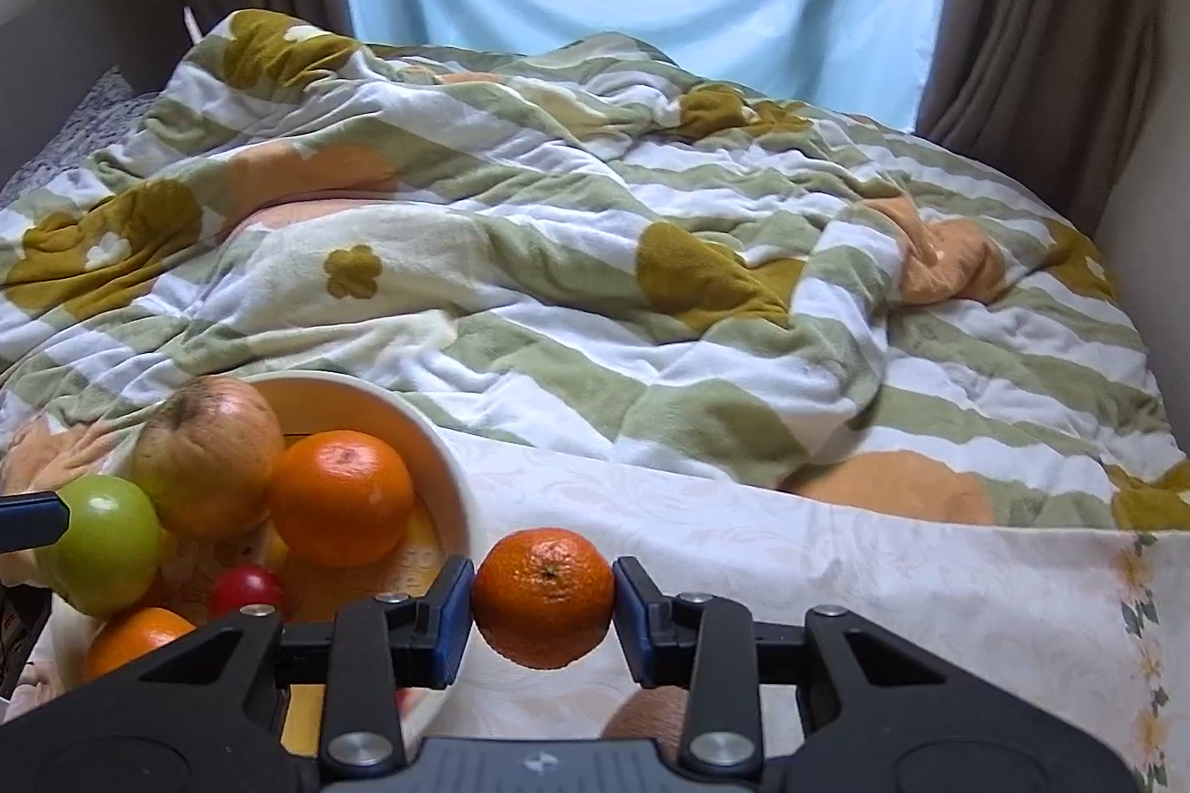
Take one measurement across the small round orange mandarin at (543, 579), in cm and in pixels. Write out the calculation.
True size ≈ 3.1 cm
Edges: (543, 527), (543, 669)
Size in the image = 669 - 527 = 142 px
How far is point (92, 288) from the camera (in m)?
0.66
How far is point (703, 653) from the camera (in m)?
0.08
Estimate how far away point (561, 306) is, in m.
0.61
